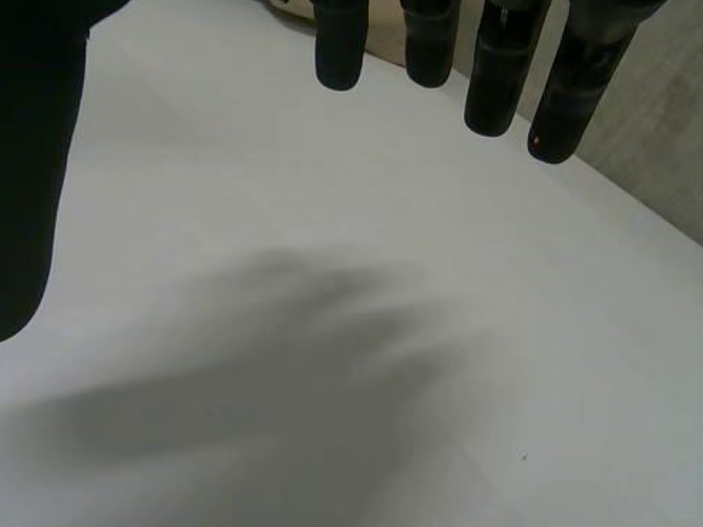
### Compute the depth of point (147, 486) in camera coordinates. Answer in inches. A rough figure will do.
About 5 inches from the camera.

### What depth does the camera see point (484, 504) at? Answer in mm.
It's 173 millimeters away.

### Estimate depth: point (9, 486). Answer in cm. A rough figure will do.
Somewhere near 12 centimeters.

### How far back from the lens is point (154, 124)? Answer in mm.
Its depth is about 269 millimeters.

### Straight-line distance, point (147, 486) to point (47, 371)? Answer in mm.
They're about 42 millimeters apart.

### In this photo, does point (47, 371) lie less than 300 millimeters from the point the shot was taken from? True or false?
True

